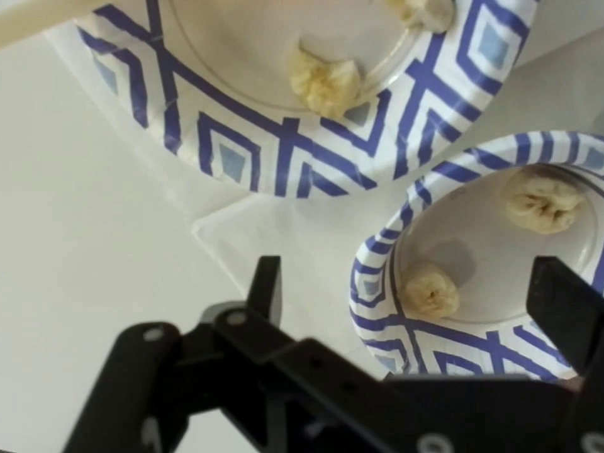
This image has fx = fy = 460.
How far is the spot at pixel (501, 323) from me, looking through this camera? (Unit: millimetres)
261 mm

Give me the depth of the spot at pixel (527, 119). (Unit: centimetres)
20.3 cm

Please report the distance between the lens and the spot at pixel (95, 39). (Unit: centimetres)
15.5 cm

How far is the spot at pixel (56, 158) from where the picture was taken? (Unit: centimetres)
21.6 cm

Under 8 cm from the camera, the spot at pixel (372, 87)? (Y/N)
N

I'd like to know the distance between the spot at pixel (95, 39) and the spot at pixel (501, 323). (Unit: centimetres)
24.2 cm

